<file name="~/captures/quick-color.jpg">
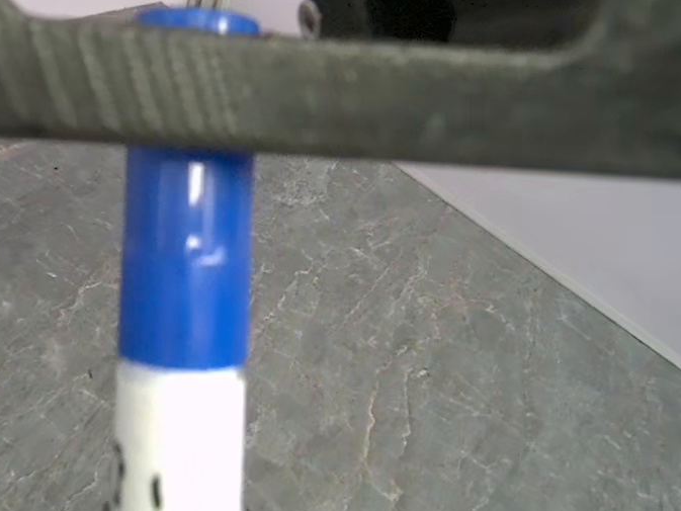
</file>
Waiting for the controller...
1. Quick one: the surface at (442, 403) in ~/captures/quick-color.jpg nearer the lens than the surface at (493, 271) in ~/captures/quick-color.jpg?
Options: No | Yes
Yes
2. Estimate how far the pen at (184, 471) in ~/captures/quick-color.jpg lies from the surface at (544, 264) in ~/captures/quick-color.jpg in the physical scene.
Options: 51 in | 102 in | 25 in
25 in
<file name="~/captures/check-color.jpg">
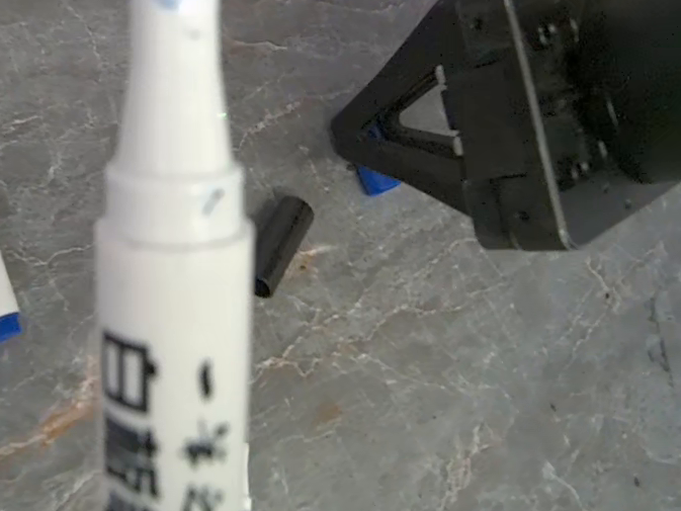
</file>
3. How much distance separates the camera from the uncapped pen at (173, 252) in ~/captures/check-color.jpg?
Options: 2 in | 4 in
2 in
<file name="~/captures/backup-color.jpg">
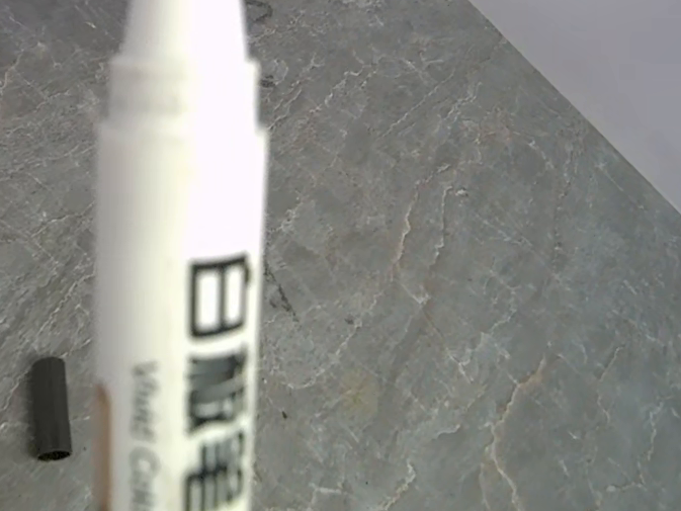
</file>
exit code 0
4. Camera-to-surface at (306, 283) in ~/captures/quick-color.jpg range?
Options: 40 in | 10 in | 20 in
20 in
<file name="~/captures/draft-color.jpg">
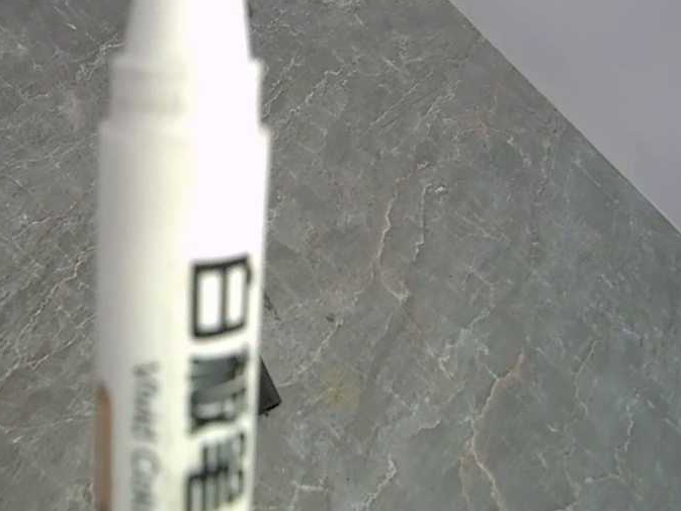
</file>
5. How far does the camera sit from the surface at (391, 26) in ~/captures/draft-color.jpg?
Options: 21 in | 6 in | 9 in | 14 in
21 in
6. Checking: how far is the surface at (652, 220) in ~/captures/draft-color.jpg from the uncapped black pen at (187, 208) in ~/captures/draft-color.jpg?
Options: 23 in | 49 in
23 in
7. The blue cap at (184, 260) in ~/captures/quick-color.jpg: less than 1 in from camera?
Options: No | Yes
No
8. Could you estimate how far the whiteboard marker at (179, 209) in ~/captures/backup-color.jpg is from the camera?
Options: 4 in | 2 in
2 in
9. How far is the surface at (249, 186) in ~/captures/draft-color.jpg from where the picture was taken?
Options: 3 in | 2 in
2 in
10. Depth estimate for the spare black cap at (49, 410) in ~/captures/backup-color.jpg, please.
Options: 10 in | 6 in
10 in
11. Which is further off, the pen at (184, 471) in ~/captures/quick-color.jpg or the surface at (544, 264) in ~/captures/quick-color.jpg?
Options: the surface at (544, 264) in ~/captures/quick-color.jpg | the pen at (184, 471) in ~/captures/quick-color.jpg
the surface at (544, 264) in ~/captures/quick-color.jpg
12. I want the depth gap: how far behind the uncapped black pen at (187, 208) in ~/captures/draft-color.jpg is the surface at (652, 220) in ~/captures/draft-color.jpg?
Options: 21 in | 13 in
21 in
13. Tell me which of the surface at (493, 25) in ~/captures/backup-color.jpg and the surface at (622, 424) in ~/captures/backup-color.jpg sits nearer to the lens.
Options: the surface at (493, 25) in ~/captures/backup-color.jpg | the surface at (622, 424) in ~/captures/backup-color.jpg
the surface at (622, 424) in ~/captures/backup-color.jpg
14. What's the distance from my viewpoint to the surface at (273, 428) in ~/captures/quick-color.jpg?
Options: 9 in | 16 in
16 in
